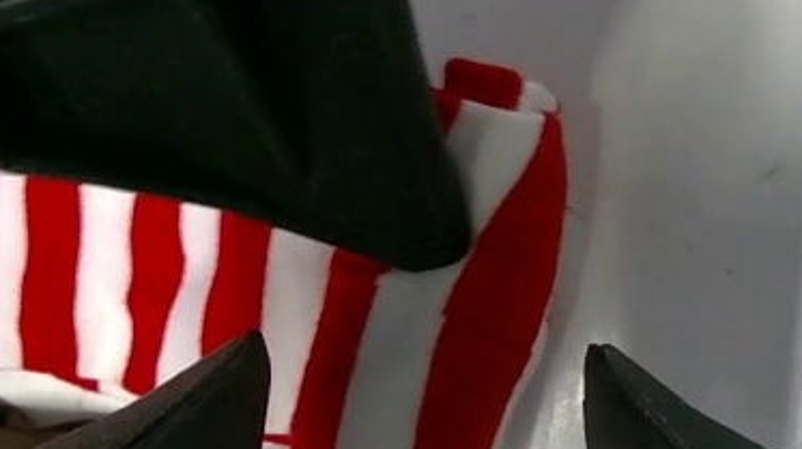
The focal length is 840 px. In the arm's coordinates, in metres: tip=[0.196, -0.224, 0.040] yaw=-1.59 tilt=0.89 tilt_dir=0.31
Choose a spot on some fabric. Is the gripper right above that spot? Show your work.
Fabric: at (99, 286)
Where the gripper would land: (427, 357)
Error right in the picture ~ -0.094 m
Error up in the picture ~ 0.007 m
Picture right, in the arm's axes = (cos(yaw), sin(yaw)) = (cos(-1.59), sin(-1.59)) = (-0.019, -1.000)
Picture up, in the arm's axes = (-sin(yaw), cos(yaw)) = (1.000, -0.019)
Move = error right * picture right + error up * picture up = -0.094 * (-0.019, -1.000) + 0.007 * (1.000, -0.019) = (0.009, 0.094) m
Target = tip + move = (0.196, -0.224) + (0.009, 0.094) = (0.205, -0.130) m
Length of the move = sqrt(0.009**2 + 0.094**2) = 0.094 m
Lined up (within 0.02 m)? 0.094 >= 0.02, so no
